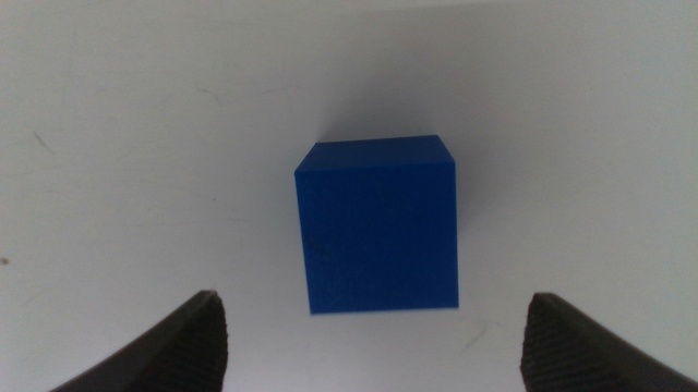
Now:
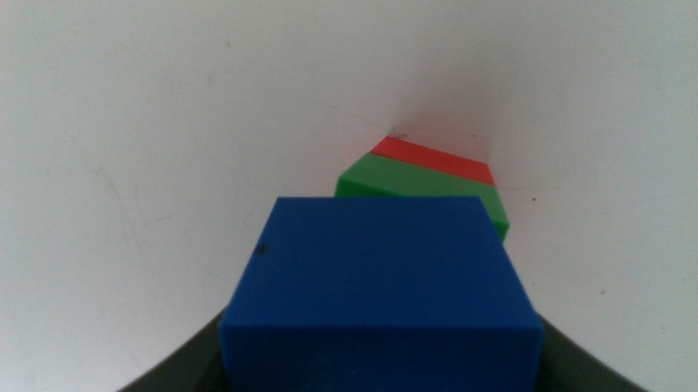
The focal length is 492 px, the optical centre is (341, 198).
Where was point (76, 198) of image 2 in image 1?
out of view
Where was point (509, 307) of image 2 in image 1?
on the gripper
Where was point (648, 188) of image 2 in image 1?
out of view
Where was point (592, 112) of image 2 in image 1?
out of view
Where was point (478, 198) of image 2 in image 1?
moved
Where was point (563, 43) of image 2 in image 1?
out of view
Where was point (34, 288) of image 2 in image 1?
out of view
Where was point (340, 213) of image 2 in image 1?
moved
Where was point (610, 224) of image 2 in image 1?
out of view
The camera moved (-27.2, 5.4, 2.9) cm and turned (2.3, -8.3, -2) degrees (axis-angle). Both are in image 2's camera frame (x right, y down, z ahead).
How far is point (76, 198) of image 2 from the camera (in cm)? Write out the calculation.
In image 1: out of view, so can't triangulate
Estimated depth ≈ 27.5 cm
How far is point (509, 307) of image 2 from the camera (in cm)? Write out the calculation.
In image 1: it moves with the camera, so can't triangulate
Estimated depth ≈ 9.5 cm
